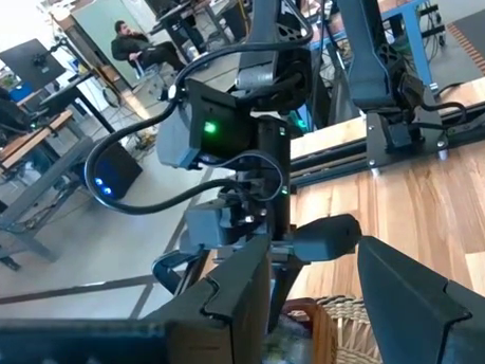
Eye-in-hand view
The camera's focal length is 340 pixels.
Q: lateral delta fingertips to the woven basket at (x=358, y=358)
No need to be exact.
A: Roughly 63 mm right for the woven basket.
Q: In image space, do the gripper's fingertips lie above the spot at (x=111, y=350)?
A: Yes.
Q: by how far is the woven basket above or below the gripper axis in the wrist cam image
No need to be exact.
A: That's 235 mm down, gripper frame.
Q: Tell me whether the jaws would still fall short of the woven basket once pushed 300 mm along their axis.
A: no
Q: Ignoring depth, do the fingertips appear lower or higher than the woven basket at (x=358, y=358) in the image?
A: The fingertips are higher in the image.
